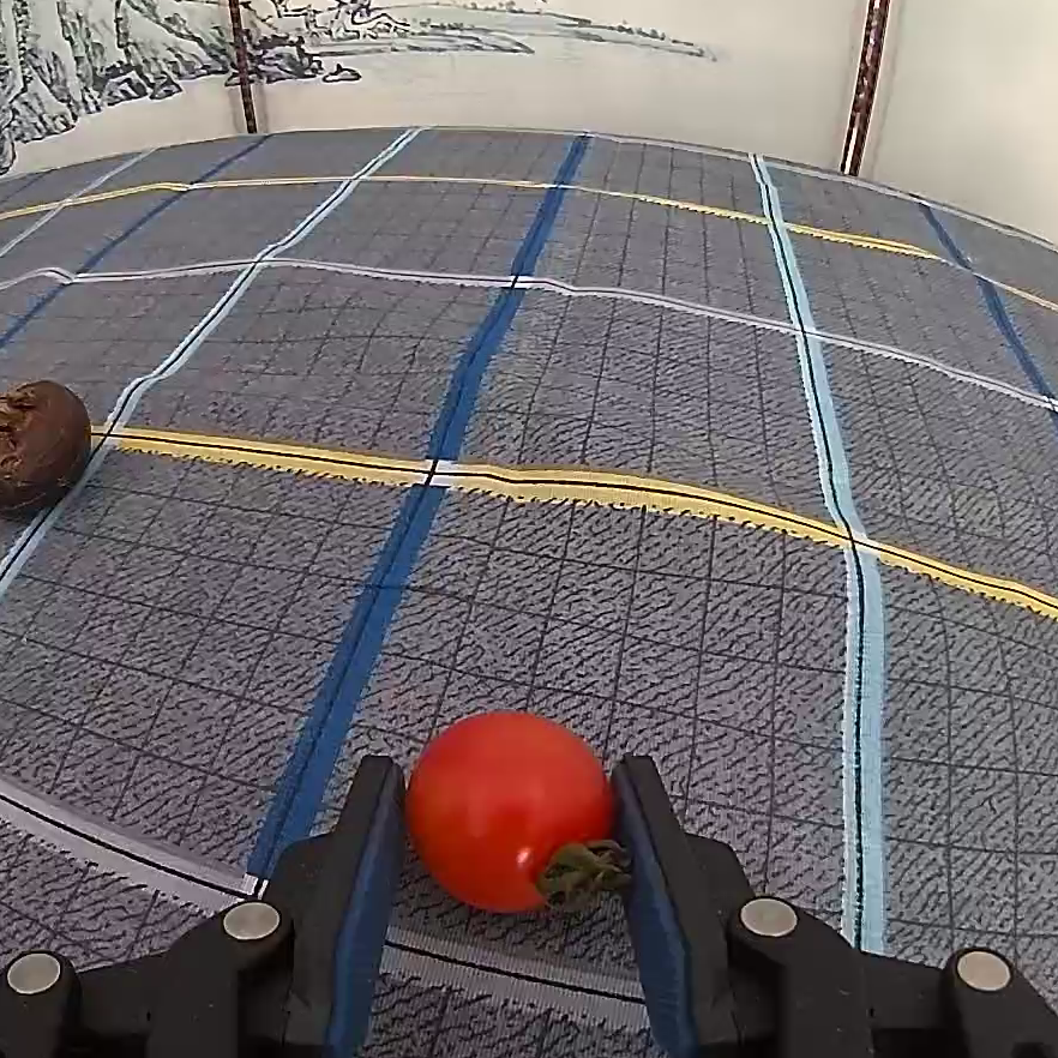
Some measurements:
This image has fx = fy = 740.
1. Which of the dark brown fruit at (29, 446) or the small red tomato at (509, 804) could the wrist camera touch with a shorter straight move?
the small red tomato
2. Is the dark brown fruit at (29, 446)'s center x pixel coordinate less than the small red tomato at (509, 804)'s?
yes
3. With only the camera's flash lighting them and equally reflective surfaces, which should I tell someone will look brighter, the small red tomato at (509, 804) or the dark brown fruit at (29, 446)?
the small red tomato
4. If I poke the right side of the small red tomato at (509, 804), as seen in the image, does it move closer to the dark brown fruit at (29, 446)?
yes
